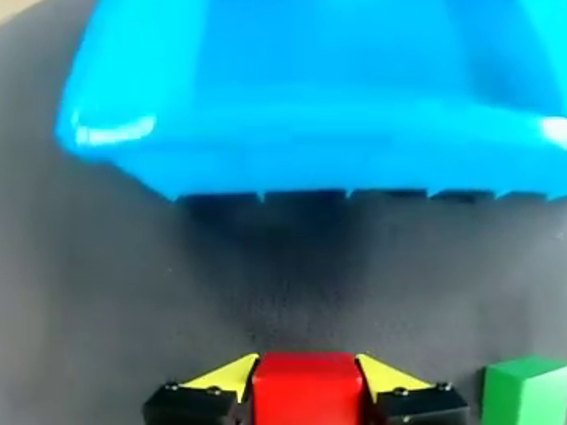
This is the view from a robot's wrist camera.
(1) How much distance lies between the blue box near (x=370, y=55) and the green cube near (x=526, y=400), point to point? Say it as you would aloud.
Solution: One hundred sixty-two millimetres
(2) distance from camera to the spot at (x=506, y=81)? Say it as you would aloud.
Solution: One hundred thirty-seven millimetres
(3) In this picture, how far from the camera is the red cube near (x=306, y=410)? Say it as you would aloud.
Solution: Eighty-one millimetres
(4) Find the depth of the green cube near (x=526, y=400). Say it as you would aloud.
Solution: Eighty-one millimetres
